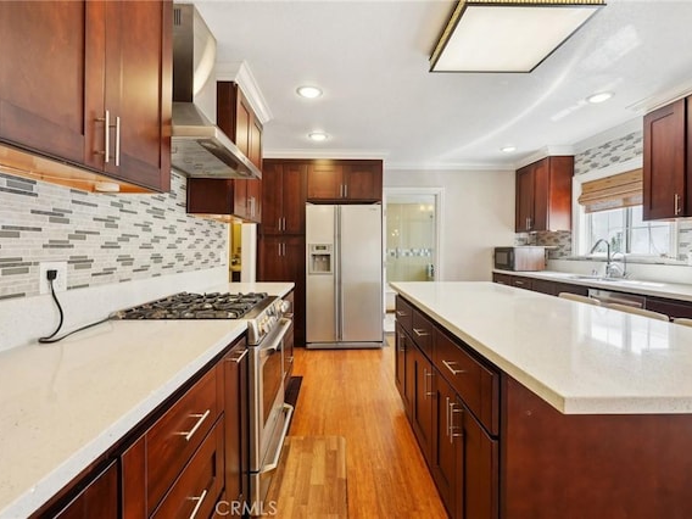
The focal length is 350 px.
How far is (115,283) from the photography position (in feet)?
5.00

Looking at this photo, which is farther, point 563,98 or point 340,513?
point 563,98

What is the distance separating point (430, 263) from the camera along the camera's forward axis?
6.11m

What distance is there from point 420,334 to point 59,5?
1841mm

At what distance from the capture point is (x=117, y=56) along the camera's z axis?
1.01 metres

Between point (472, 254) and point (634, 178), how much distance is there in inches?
82.5

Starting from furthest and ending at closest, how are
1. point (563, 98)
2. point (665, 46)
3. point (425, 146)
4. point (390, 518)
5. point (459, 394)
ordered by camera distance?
1. point (425, 146)
2. point (563, 98)
3. point (665, 46)
4. point (390, 518)
5. point (459, 394)

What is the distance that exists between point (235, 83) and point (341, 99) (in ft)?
2.88

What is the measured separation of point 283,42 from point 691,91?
2.92 m

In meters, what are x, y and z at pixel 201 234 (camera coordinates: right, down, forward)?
(-1.06, -0.18, 2.59)

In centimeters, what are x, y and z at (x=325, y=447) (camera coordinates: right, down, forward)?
(-12, 112, 210)

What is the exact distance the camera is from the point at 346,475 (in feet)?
6.06

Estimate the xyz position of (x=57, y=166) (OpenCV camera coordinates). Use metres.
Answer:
(-0.74, -0.24, 0.90)

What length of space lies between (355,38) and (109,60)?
1461 millimetres

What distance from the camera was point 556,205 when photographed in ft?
14.5

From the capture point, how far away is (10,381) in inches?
30.1

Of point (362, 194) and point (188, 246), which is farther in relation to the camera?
point (362, 194)

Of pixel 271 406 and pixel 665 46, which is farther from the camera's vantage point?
pixel 665 46

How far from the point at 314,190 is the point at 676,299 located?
3.49 metres

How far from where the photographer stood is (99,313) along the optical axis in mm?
1384

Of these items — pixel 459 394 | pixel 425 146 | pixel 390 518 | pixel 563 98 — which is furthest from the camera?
pixel 425 146

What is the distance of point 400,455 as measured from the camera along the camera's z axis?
2037 millimetres

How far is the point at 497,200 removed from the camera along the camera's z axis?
17.1 ft
